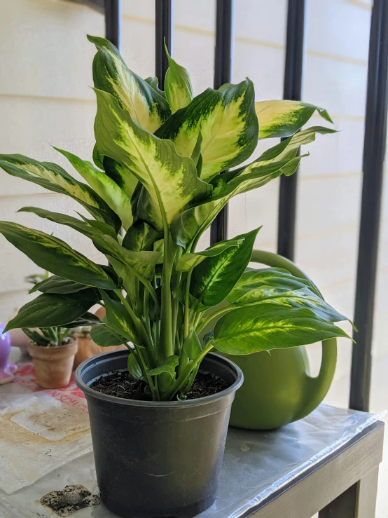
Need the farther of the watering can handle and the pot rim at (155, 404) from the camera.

the watering can handle

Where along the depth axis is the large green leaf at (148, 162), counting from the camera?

26.7 inches

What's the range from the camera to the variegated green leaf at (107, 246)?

28.8 inches

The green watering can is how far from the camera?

36.8 inches

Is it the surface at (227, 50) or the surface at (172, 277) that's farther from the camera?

the surface at (227, 50)

